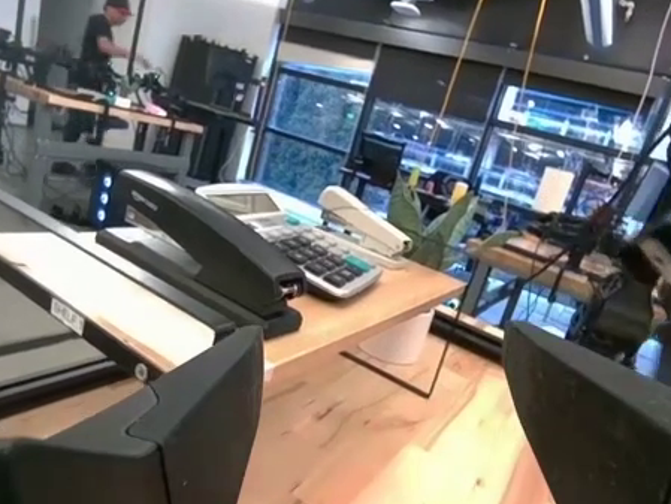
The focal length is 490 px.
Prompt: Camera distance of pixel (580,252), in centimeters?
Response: Roughly 202.6 centimeters.

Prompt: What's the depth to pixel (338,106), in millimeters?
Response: Roughly 4073 millimeters.

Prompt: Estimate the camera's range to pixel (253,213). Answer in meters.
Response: I'd estimate 0.425 meters.

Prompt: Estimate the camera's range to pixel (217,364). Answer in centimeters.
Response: Estimated at 8.3 centimeters.

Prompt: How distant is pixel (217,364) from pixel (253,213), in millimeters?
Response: Around 350 millimeters, point to point.

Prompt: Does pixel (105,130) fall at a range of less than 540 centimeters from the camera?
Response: yes

